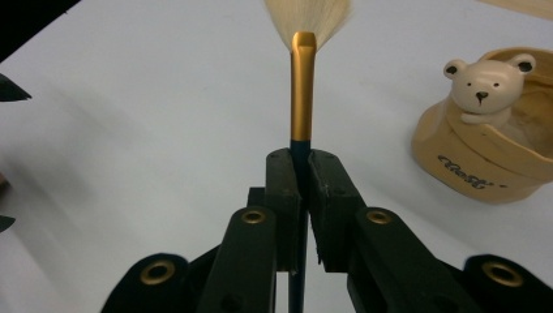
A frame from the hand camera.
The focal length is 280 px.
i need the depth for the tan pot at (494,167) 6.1 inches
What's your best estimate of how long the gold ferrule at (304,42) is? 1.2 inches
